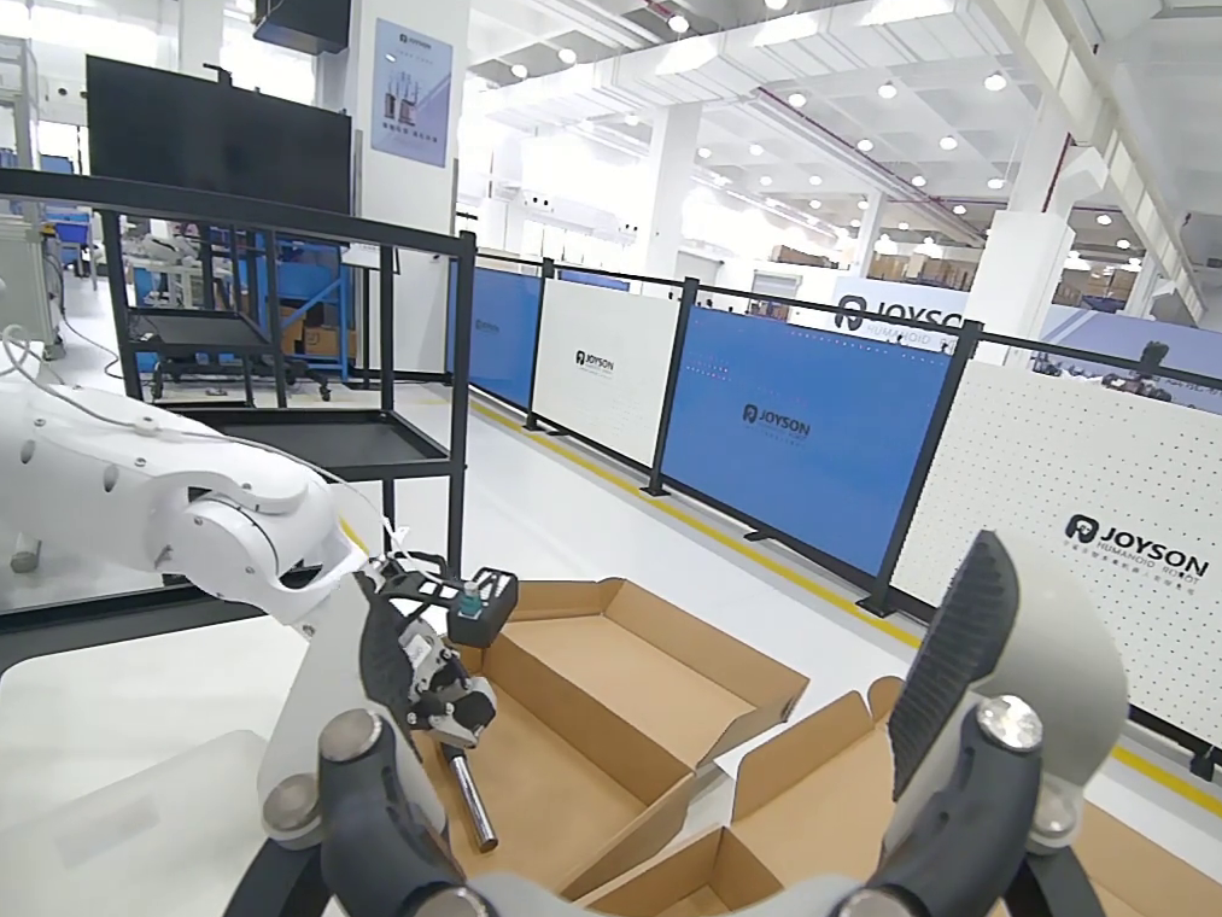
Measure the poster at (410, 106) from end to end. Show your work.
True span: about 54.6 cm
Edges: (408, 158), (415, 32)
Apparent span = sqrt((415 - 408)^2 + (158 - 32)^2) = 126 px
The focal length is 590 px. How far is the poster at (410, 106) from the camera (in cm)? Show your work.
Depth = focal length * true span / apparent span = 590 * 54.6 / 126 = 255.7 cm
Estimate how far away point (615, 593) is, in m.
0.797
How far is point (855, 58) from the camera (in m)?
3.863
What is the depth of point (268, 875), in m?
0.072
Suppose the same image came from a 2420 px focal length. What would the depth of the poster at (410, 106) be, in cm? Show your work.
Depth = focal length * true span / apparent span = 2420 * 54.6 / 126 = 1048.7 cm
